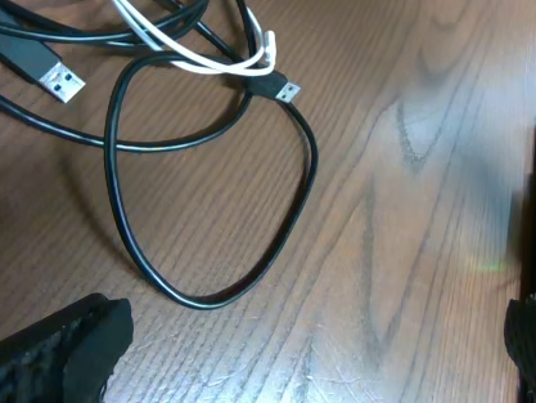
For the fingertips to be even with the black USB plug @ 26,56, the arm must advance 0.096 meters.
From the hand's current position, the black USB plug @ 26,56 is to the left.
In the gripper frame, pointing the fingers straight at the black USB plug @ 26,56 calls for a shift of 0.116 meters to the left and 0.041 meters up.
